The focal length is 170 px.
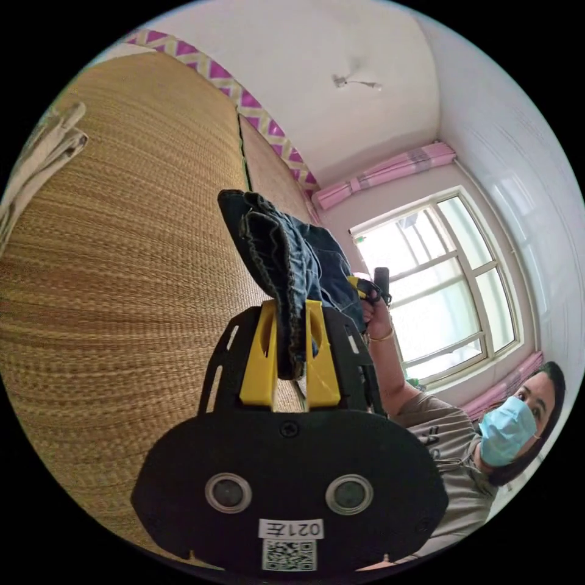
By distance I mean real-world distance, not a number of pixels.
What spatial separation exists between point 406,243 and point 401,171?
3.226ft

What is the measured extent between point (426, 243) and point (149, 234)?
2.587 meters

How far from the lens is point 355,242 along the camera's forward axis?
206.3 cm

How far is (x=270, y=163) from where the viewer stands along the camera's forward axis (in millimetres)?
1004

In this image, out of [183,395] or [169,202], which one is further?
[169,202]

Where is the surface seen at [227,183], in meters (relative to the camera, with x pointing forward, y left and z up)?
(0.398, 0.191, 0.317)

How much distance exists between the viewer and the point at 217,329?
236mm

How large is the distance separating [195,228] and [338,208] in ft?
7.530

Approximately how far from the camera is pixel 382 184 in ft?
6.074

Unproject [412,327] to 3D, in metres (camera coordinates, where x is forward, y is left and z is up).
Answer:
(1.837, -1.462, -0.393)

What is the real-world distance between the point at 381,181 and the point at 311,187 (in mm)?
969

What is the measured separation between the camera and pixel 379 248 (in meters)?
2.054

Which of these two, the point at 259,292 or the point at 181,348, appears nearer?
the point at 181,348

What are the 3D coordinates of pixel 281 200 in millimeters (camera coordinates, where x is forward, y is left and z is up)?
(859, 76, 529)

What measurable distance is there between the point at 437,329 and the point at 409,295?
23.09 inches

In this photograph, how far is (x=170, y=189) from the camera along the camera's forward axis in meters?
0.216

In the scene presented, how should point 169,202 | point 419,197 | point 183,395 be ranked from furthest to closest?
point 419,197
point 169,202
point 183,395

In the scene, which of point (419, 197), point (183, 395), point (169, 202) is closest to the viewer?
point (183, 395)

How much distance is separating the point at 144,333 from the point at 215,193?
341 millimetres

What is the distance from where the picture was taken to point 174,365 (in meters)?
0.158

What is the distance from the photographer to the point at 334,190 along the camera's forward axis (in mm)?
1963

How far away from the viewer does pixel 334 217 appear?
2.146m
